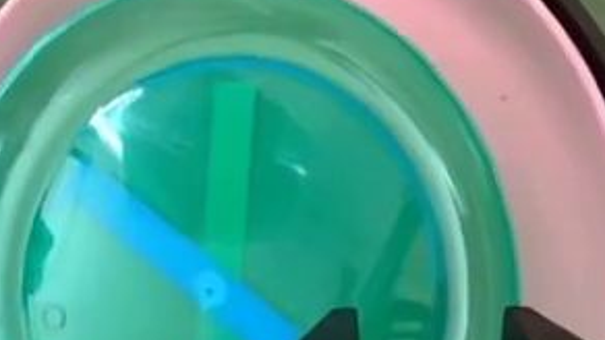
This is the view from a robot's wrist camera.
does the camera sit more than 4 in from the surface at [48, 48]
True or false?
True
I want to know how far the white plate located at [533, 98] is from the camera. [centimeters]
13.8 cm
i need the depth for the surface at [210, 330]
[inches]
6.8 in
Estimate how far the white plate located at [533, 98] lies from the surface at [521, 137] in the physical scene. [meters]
0.008 m
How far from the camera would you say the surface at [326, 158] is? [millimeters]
168 mm
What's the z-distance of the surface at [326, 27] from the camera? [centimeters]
16.4 cm
